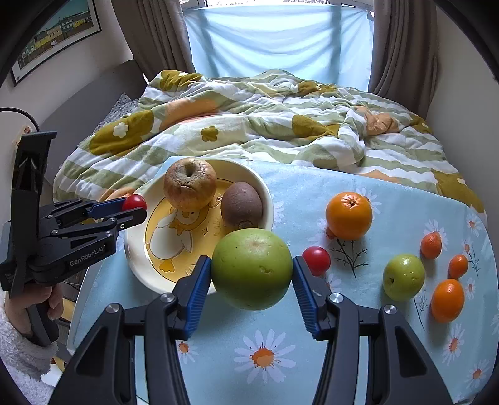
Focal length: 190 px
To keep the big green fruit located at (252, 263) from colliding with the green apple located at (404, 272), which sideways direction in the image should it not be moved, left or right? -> right
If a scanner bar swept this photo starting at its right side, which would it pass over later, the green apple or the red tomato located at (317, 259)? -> the red tomato
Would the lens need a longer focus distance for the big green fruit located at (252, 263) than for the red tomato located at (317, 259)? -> no
